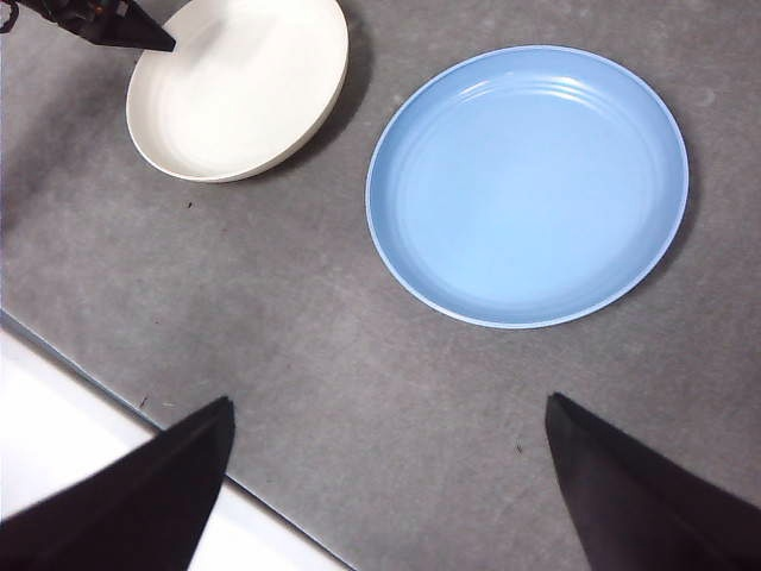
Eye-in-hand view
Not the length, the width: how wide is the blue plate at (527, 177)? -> 7.8 inches
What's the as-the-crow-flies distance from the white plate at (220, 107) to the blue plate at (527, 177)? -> 10.4 inches
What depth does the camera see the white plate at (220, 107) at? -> 18.0 inches
